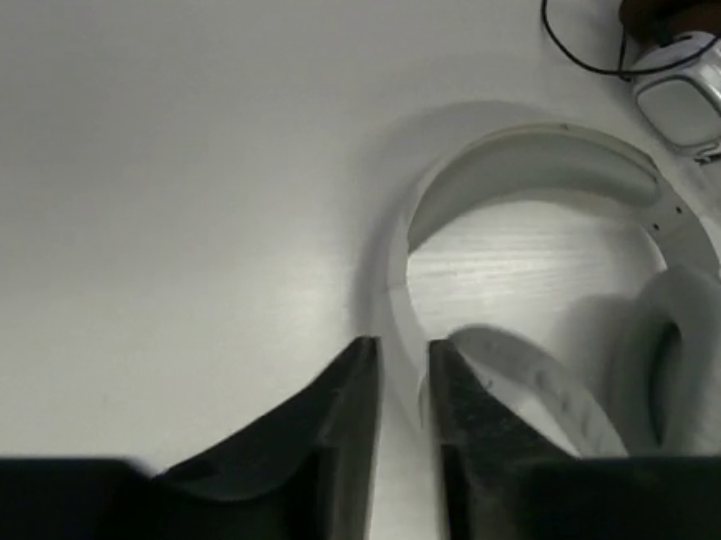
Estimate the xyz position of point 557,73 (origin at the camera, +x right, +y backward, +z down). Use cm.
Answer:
(11.3, -36.4, -11.3)

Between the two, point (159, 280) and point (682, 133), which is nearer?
point (159, 280)

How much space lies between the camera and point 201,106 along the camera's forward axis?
0.323 metres

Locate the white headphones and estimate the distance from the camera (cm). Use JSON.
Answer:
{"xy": [554, 171], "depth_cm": 32.5}

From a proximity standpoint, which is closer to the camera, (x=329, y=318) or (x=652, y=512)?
(x=652, y=512)

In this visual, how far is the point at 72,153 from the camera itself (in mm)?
308

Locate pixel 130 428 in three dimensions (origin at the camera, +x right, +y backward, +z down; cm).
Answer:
(-10.0, -29.4, 7.0)

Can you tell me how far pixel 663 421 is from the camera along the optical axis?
11.30 inches

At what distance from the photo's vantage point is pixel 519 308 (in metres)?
0.336

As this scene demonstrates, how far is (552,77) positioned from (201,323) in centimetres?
23.4

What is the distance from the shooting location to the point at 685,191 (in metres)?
0.367

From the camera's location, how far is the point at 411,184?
0.336 meters

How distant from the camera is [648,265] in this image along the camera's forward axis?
0.355 meters

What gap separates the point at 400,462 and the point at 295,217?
0.130 m

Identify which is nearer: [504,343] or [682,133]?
[504,343]

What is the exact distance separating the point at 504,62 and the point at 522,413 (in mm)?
210

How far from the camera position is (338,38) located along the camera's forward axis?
342mm

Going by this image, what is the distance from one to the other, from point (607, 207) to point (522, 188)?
6.2 centimetres
